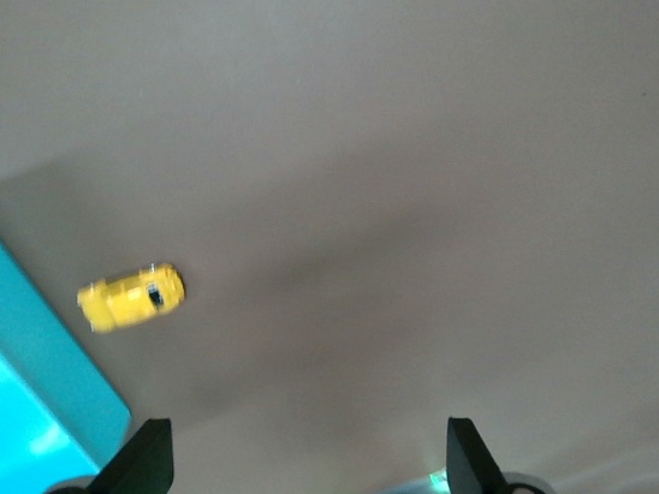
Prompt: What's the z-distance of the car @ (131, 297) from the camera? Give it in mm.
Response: 470 mm

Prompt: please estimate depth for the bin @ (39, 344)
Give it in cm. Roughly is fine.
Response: 45 cm

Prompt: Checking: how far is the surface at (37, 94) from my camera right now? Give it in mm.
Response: 426 mm

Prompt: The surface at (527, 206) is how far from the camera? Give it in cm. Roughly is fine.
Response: 49 cm

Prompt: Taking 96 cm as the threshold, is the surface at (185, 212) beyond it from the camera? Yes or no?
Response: no

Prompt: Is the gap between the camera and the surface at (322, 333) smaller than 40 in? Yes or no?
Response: yes

